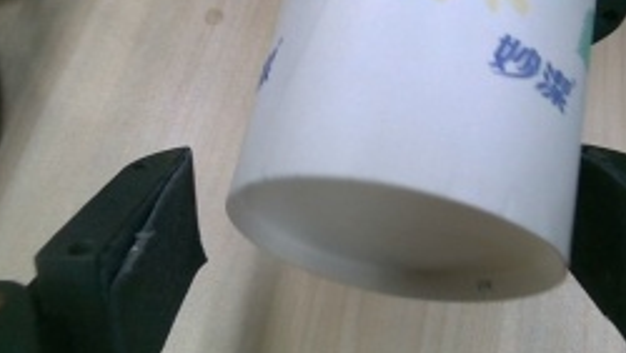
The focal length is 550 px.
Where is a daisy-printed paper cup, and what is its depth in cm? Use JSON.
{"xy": [406, 173], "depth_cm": 6.7}
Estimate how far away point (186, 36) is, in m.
0.178
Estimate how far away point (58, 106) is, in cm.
16.5
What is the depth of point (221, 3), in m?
0.183
